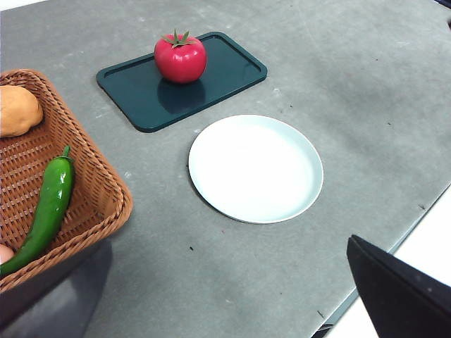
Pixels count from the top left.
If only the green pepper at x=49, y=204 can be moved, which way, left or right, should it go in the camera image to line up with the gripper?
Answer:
Right
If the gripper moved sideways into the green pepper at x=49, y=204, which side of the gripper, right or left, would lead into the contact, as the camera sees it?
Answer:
Left
